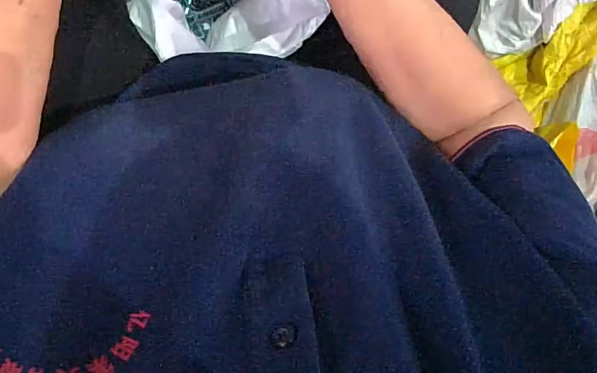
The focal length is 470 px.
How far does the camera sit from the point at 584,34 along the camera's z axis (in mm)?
710

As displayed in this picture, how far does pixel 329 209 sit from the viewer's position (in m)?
0.26

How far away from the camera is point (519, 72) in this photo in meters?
0.79

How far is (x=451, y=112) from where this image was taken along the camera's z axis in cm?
33.1

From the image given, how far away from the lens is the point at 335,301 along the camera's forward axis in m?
0.23

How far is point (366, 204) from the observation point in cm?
26.0

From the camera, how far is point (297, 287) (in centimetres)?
22.9

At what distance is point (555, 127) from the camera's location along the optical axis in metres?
0.59
